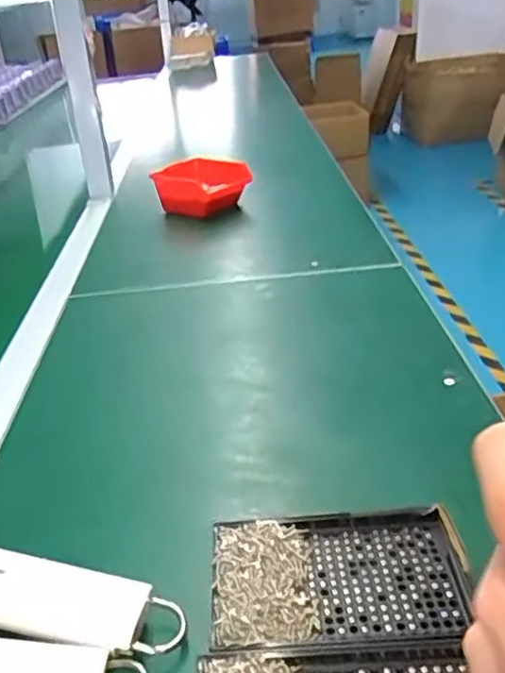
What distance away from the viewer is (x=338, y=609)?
13.95 inches

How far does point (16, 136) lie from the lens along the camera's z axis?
2.394 meters

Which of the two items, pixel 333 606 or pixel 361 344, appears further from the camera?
pixel 361 344

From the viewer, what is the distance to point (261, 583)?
0.361 metres

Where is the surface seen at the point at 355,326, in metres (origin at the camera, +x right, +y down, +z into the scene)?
(0.102, -0.010, 0.671)

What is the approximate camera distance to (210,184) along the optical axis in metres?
1.059

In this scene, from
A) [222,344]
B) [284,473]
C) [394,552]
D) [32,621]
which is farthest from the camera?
[222,344]

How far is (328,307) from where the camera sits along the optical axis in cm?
70.9

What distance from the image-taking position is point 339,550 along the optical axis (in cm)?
38.9

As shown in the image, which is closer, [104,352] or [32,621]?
[32,621]

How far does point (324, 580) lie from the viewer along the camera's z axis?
14.63 inches

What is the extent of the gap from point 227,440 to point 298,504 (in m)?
0.077

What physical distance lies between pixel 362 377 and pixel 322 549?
22.1 cm

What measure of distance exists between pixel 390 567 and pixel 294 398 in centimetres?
20.2

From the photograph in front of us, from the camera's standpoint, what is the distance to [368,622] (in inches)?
13.64

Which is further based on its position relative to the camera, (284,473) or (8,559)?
(284,473)

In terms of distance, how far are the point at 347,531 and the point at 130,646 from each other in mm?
140

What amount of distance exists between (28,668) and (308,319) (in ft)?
1.450

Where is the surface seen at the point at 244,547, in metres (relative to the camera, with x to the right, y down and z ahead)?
(-0.005, 0.122, 0.383)

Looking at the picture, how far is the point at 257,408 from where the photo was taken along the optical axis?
546 mm

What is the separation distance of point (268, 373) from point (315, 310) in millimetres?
135

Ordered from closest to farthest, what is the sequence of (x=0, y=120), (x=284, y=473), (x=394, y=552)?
1. (x=394, y=552)
2. (x=284, y=473)
3. (x=0, y=120)

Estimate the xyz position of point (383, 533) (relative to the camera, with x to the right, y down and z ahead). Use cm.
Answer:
(7.7, 11.7, 39.8)
